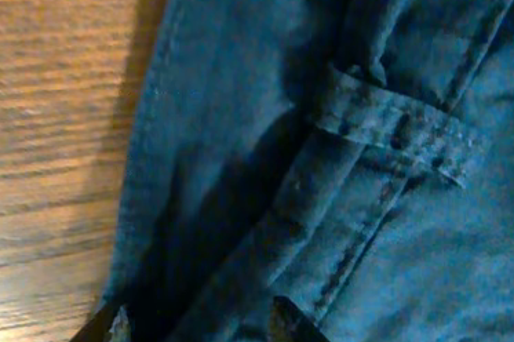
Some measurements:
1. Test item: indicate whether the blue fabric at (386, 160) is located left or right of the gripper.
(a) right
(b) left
a
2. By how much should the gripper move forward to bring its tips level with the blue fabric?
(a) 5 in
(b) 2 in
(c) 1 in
c
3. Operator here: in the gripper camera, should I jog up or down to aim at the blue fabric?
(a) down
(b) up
b
